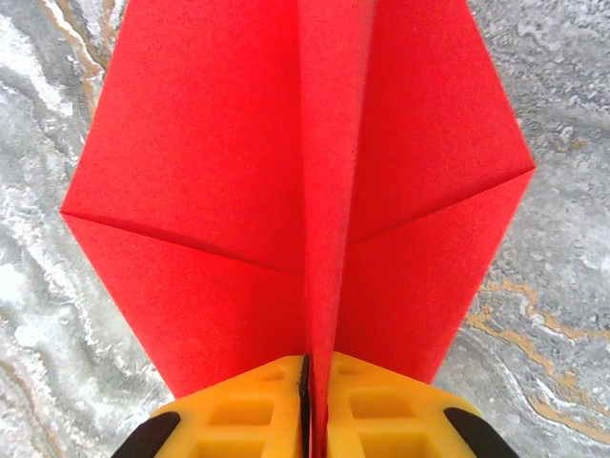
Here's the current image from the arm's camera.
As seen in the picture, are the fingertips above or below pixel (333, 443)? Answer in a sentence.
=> The fingertips appear above pixel (333, 443) in the picture.
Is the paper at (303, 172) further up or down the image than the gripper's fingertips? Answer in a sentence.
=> The paper at (303, 172) is further up in the image.
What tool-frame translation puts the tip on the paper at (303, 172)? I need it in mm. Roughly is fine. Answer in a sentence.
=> Move 2 mm to the left, 47 mm up and 15 mm forward.
